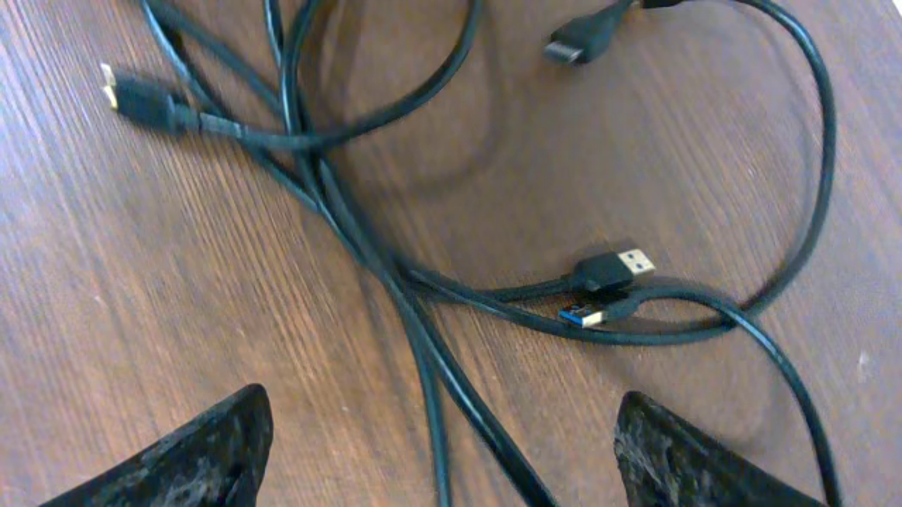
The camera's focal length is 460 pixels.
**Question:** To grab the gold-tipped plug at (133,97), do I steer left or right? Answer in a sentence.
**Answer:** The gold-tipped plug at (133,97) is positioned to the gripper's left.

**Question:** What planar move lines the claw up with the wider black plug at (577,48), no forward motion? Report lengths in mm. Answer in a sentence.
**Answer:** To point right at the wider black plug at (577,48), I need to shift 58 mm right and 69 mm up.

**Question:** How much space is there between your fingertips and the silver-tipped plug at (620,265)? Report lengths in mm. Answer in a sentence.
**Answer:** Measured from the fingertips, the silver-tipped plug at (620,265) is 120 mm away.

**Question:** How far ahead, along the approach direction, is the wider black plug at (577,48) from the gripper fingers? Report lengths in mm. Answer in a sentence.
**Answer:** Ignoring sideways offset, the wider black plug at (577,48) is ahead of the fingertips along the tool axis by 153 mm.

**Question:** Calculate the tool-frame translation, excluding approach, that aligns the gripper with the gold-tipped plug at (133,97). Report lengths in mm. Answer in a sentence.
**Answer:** The sideways and vertical offset from the gripper's axis to the gold-tipped plug at (133,97) is 102 mm left and 55 mm up.

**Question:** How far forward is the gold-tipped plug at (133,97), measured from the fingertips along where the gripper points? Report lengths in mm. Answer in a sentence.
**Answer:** The gripper's remaining advance to be level with the gold-tipped plug at (133,97) is 82 mm.

